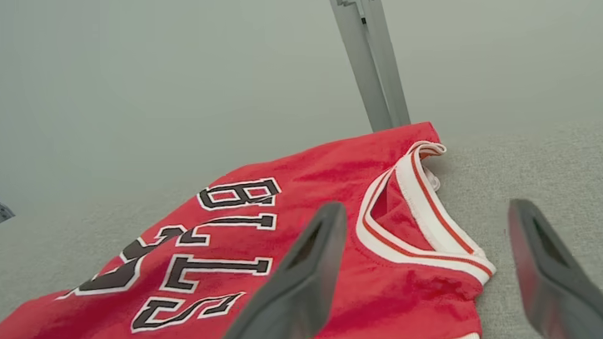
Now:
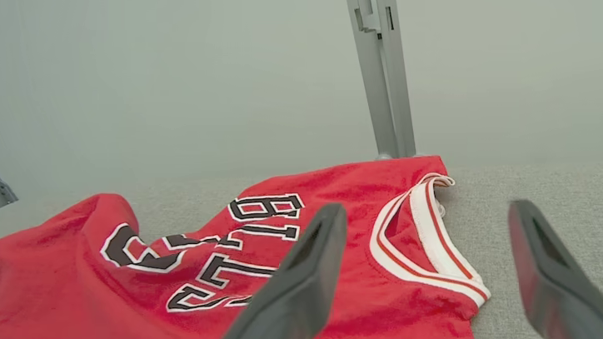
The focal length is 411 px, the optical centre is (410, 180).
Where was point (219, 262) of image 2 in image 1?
[184, 263]
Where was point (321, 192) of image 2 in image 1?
[300, 175]
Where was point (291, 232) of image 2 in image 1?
[267, 221]
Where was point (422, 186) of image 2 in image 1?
[409, 156]
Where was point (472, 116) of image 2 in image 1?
[468, 84]
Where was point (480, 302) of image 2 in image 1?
[485, 279]
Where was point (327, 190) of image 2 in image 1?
[307, 172]
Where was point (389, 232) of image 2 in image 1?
[377, 212]
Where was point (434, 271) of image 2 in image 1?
[430, 249]
